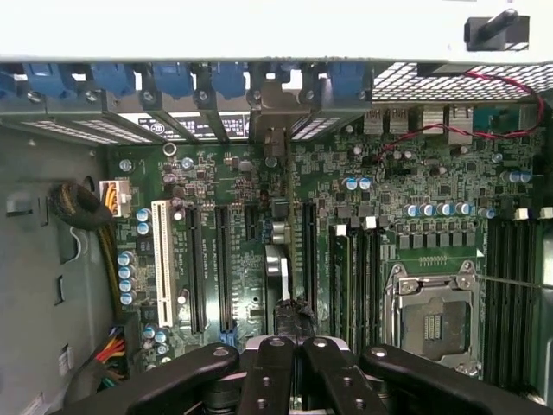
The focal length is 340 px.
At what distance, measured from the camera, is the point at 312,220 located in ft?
0.794

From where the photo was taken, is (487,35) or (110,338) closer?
(487,35)

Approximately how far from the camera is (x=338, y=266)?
0.242 m

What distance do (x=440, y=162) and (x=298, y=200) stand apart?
10.9cm

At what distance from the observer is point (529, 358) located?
0.268 metres

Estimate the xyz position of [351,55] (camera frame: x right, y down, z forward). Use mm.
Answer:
(20, -42, 90)

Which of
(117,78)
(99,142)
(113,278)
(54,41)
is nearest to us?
(54,41)

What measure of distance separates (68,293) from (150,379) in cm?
13.3

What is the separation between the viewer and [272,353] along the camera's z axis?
0.330ft

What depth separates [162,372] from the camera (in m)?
0.089

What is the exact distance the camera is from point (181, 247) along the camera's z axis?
0.240 m

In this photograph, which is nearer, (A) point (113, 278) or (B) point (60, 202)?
(B) point (60, 202)

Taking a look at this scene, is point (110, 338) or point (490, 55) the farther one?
point (110, 338)

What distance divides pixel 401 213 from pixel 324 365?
181 millimetres

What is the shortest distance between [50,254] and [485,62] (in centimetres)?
20.1

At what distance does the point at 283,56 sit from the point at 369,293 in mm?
203

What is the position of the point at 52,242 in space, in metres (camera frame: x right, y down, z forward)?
(-0.116, 0.016, 0.174)

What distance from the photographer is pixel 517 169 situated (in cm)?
25.7

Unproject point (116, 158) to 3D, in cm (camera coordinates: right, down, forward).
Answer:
(-10.9, -3.6, 23.2)

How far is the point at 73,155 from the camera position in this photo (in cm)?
19.6

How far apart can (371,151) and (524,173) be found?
0.116 meters

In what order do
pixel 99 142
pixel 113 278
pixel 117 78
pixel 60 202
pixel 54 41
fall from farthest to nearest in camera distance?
1. pixel 113 278
2. pixel 99 142
3. pixel 60 202
4. pixel 117 78
5. pixel 54 41

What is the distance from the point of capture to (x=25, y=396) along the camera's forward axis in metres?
0.150
